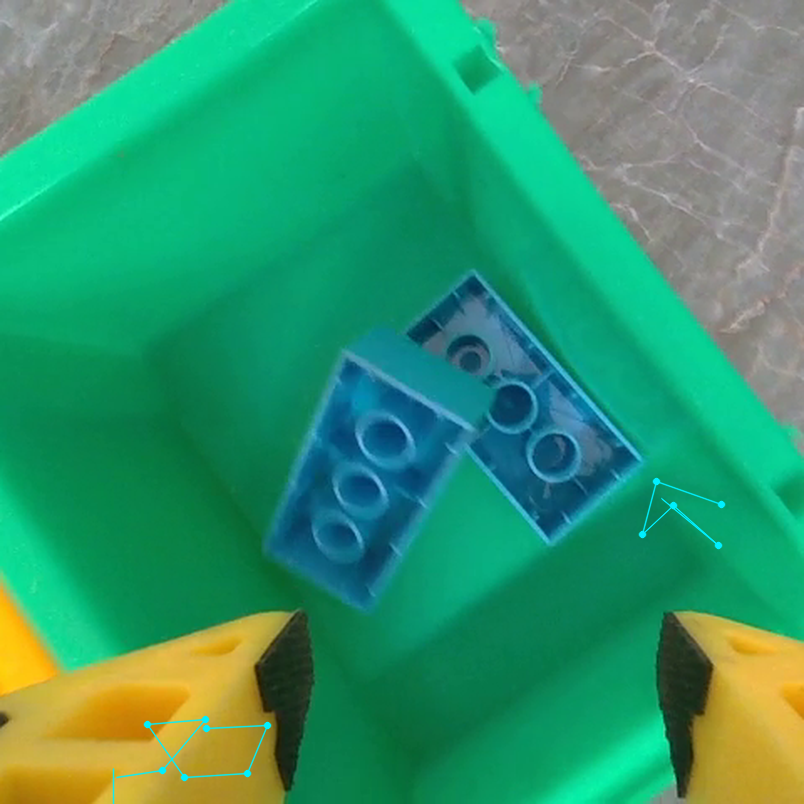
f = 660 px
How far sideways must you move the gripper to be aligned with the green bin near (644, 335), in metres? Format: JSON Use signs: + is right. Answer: {"right_m": 0.03}
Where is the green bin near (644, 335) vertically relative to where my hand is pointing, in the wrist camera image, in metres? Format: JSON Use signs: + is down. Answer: {"down_m": -0.03}
